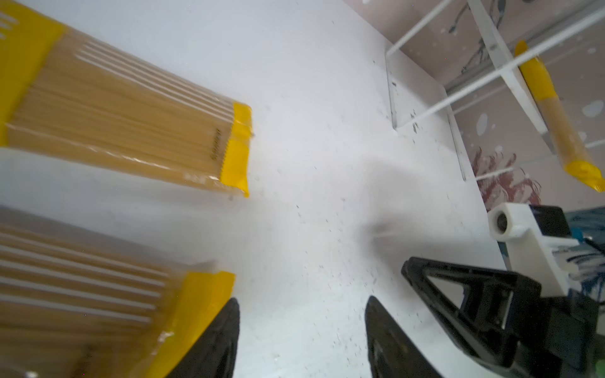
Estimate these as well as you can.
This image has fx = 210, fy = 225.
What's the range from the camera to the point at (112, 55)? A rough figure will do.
approximately 0.14 metres

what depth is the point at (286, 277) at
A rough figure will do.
approximately 0.19 metres

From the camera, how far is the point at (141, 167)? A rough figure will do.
approximately 0.13 metres

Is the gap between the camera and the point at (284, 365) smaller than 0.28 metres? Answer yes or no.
yes

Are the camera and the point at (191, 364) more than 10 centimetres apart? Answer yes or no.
no

